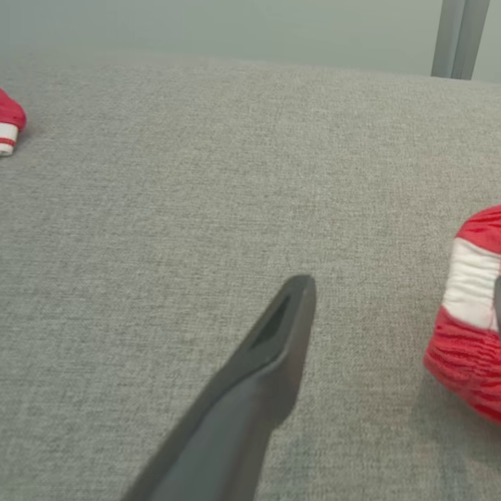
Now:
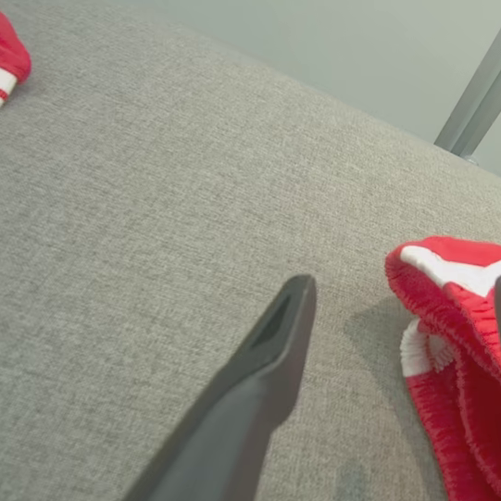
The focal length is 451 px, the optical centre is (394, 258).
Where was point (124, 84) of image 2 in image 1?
[105, 107]
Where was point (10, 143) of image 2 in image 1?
[25, 174]
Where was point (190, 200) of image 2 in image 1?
[174, 174]
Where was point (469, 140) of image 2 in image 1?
[462, 67]
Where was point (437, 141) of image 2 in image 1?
[431, 79]
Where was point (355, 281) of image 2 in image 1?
[330, 197]
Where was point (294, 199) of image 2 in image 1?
[266, 149]
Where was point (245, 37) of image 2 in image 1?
[224, 50]
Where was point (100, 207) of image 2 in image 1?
[103, 198]
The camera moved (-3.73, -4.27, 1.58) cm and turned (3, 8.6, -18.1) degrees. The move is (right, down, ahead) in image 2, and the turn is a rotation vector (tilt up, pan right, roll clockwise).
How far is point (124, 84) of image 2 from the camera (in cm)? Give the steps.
Match in image 1: (105, 107)
Lens distortion: too large to triangulate
Estimated depth ~ 22.8 cm
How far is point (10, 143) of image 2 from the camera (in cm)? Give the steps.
Match in image 1: (25, 174)
Lens distortion: too large to triangulate
Estimated depth ~ 17.0 cm
